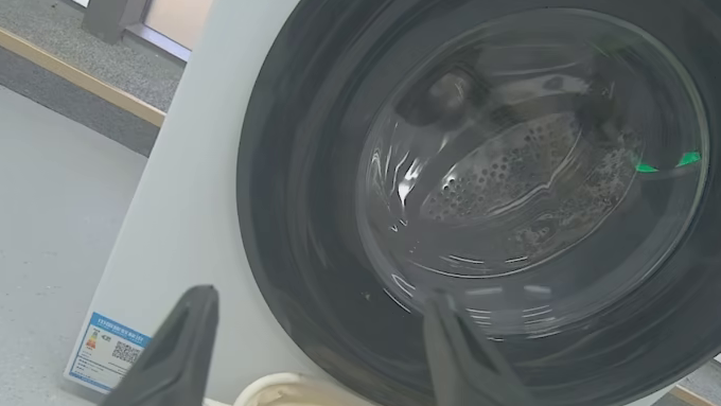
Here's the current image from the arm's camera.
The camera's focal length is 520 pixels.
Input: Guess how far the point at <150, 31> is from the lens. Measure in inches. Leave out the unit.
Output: 45.9
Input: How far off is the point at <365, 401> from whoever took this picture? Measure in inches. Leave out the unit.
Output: 21.3
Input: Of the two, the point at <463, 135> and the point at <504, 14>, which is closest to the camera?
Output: point at <504, 14>
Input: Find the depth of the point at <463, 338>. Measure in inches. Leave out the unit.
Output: 3.5
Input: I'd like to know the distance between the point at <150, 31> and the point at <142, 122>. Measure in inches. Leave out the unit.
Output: 8.1
